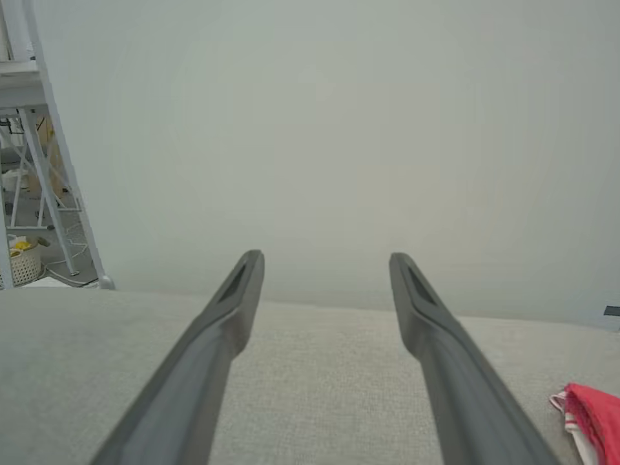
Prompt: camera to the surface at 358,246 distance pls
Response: 63.9 cm.

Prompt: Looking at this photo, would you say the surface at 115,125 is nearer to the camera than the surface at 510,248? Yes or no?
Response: No.

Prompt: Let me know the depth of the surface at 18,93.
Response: 93.1 cm.

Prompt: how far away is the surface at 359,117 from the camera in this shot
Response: 55.2 cm.

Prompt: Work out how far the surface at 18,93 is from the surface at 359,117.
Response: 105.9 cm.

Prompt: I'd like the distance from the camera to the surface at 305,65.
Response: 54.4 cm.

